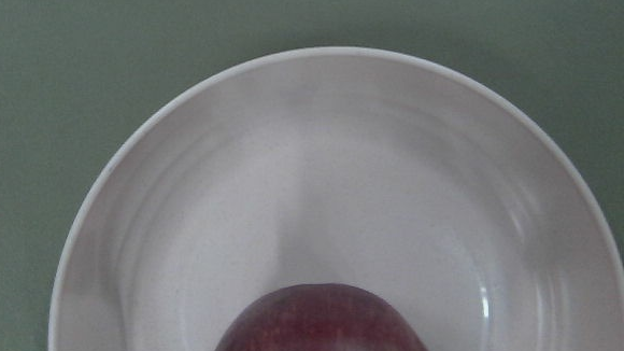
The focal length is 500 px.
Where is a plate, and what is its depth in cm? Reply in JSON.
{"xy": [366, 149], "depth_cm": 19.8}
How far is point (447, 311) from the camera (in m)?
0.193
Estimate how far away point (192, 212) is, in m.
0.197
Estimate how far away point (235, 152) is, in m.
0.197
